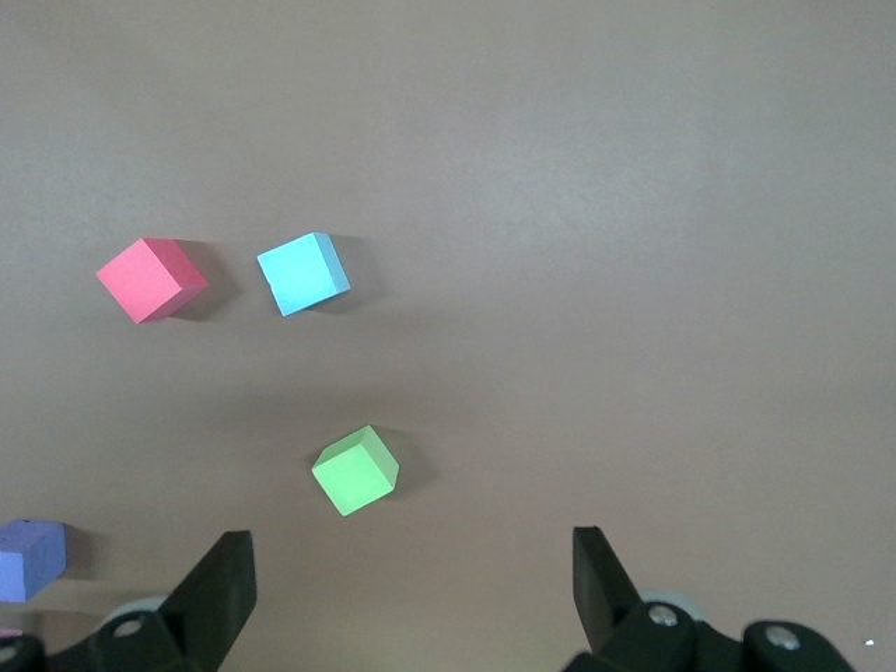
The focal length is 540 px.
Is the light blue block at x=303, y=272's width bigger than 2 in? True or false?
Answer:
true
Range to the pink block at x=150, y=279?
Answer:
approximately 19.8 in
